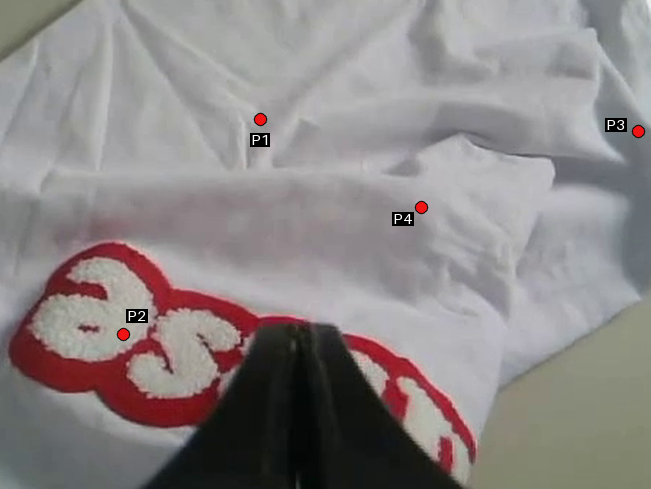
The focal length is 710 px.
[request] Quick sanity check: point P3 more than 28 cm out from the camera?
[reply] yes
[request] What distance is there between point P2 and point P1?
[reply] It's about 12.4 cm.
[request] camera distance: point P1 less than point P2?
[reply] no
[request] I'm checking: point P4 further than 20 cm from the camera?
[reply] yes
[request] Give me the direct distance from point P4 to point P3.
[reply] Around 18.0 cm.
